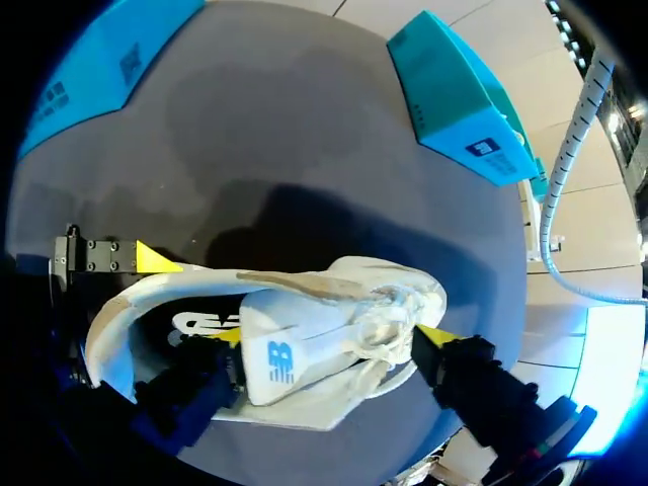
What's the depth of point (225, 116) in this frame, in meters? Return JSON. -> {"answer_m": 0.162}
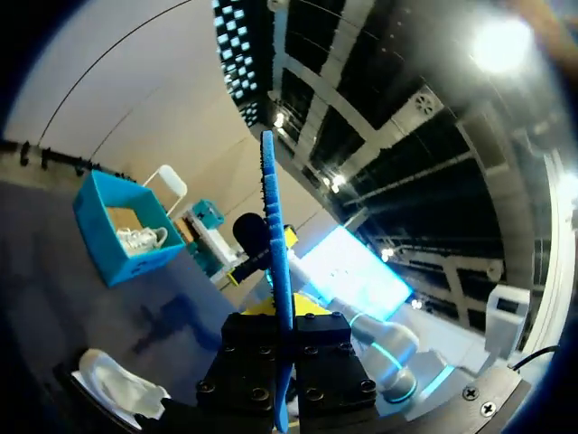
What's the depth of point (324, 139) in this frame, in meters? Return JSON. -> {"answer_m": 5.523}
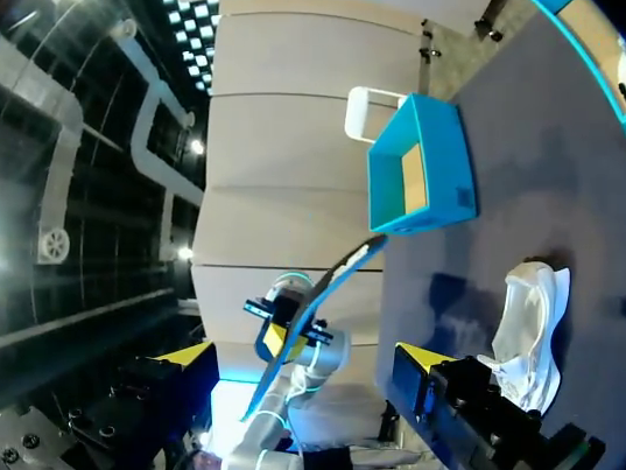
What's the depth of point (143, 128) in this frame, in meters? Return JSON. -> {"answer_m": 3.821}
